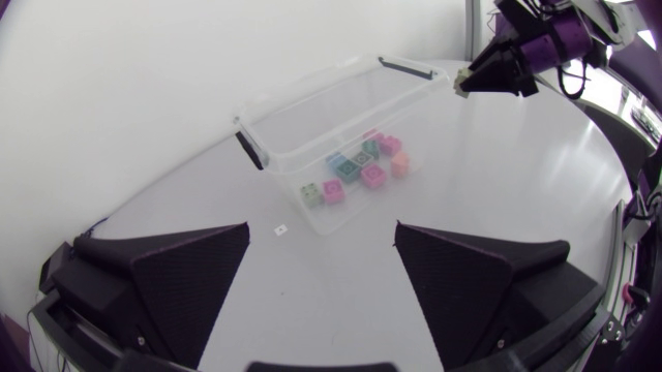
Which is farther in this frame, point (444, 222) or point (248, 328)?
point (444, 222)

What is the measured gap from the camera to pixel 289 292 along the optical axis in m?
0.282

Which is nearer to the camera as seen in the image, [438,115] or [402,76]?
[402,76]

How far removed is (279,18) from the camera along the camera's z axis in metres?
0.536

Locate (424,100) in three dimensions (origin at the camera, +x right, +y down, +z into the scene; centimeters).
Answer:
(13.5, -8.9, 27.6)

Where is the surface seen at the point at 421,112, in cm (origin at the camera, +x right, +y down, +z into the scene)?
(13.9, -7.8, 29.7)

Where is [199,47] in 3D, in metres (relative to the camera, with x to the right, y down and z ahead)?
(-0.299, -0.299, 0.463)

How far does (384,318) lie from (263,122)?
32.7cm

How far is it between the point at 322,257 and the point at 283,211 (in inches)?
4.50

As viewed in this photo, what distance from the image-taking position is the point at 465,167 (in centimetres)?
37.5

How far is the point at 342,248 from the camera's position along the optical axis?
0.319m

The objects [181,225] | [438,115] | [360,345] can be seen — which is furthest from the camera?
[438,115]

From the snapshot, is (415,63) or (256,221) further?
(256,221)

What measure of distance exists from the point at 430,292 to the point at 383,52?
0.892 metres

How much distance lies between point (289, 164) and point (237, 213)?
25.3 centimetres

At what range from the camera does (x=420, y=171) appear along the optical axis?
396 millimetres

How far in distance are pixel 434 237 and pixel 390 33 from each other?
0.907 meters

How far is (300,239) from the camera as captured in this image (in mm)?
344

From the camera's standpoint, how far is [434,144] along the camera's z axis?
1.439 feet

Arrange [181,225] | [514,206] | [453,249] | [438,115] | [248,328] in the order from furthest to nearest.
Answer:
[438,115], [181,225], [514,206], [248,328], [453,249]

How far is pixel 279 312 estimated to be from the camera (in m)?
0.262

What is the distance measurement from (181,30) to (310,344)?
657mm

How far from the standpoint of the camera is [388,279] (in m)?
0.270
